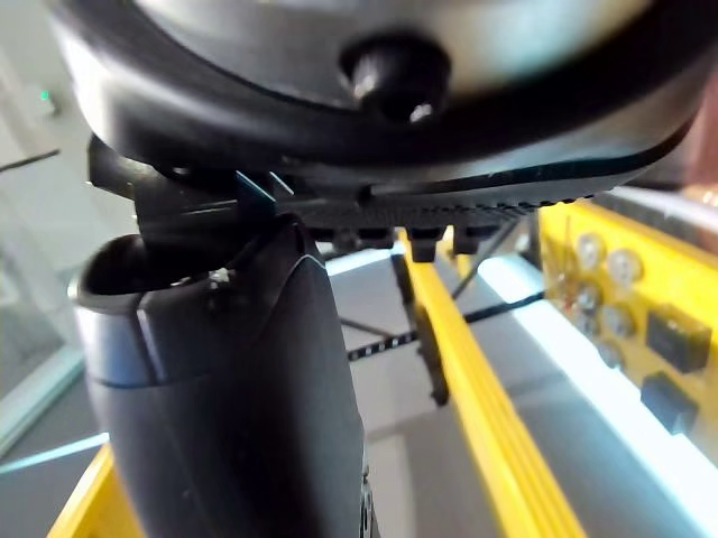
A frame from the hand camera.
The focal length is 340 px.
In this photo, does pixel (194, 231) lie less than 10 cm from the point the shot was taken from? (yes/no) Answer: Yes.
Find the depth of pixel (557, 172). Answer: Approx. 7 cm.
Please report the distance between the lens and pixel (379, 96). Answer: Approx. 5 cm.
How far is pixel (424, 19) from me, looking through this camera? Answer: Approx. 5 cm.
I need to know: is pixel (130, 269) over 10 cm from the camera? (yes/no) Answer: No.
